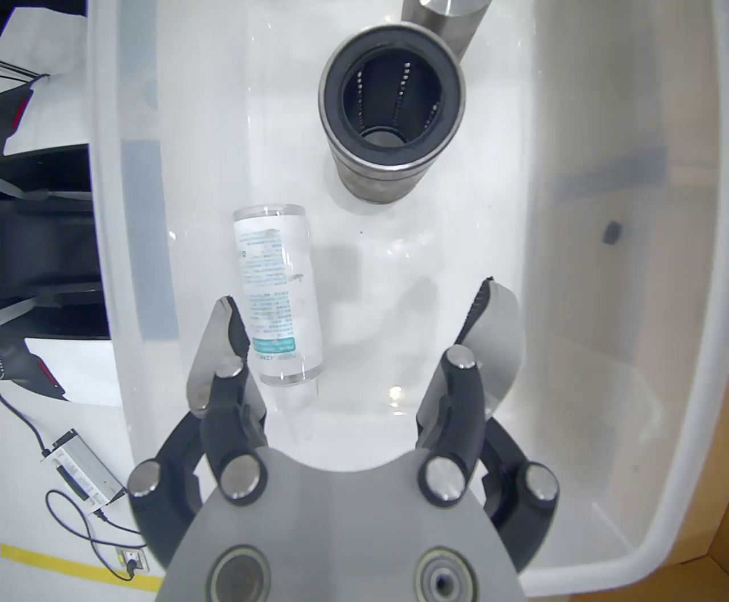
Prompt: Need depth of the spot at (x=203, y=167) from the camera.
Response: 16.3 cm.

Prompt: Kindly provide the distance between the spot at (x=209, y=104) and the spot at (x=322, y=399).
Response: 19.7 cm.

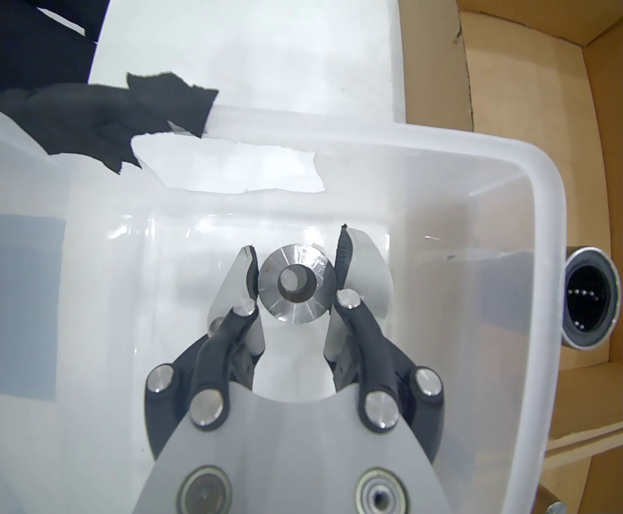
Prompt: Need depth of the spot at (x=514, y=256) from the camera.
Response: 8.0 cm.

Prompt: Kindly provide the distance between the spot at (x=345, y=59) and the spot at (x=379, y=182).
Response: 13.6 cm.

